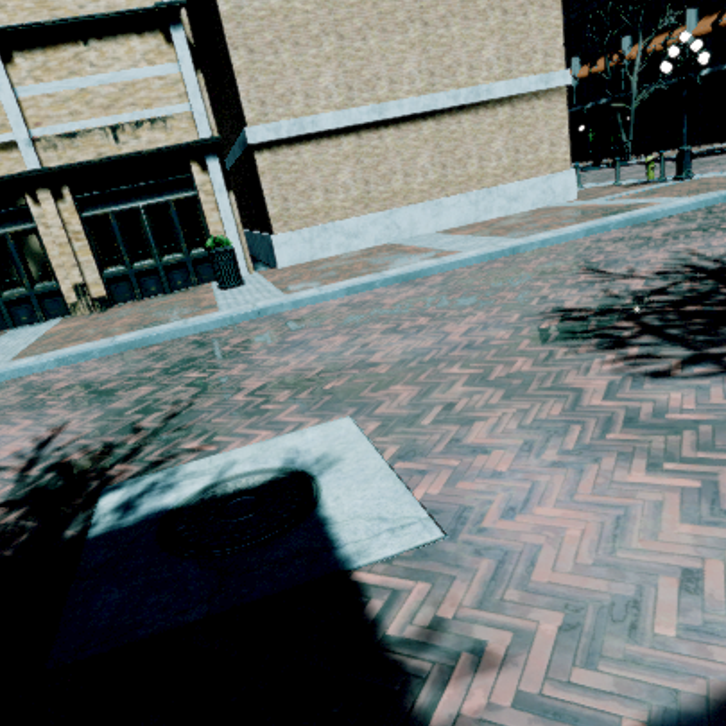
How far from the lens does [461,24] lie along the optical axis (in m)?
16.0

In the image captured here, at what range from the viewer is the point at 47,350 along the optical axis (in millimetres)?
10574

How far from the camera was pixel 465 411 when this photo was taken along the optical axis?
4.55 metres

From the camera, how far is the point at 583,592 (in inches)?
95.2

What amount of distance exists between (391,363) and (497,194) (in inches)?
497

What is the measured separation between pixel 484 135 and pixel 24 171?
11.8 m

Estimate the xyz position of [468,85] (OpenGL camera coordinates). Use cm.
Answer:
(290, 752, -1639)

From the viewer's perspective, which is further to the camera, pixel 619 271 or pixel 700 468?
pixel 619 271

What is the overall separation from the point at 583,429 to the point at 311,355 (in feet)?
12.8

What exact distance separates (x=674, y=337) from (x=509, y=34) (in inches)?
558

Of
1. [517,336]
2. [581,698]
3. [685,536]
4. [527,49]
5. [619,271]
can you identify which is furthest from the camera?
[527,49]

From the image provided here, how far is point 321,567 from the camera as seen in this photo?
2.94 meters

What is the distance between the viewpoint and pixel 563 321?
637cm

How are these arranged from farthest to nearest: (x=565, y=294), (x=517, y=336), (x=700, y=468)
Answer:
(x=565, y=294), (x=517, y=336), (x=700, y=468)

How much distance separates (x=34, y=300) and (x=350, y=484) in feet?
45.4

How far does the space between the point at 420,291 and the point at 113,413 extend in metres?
5.22

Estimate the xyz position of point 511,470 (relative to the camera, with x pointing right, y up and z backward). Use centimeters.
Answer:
(93, -68, -353)

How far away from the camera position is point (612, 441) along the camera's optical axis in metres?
3.63

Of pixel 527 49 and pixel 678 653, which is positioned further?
pixel 527 49

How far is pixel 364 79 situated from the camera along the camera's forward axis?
15613mm

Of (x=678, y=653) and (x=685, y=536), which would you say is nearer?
(x=678, y=653)

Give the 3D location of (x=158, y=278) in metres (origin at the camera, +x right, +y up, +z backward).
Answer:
(-5.38, 2.16, -15.41)

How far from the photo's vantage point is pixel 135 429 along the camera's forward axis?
5.72m
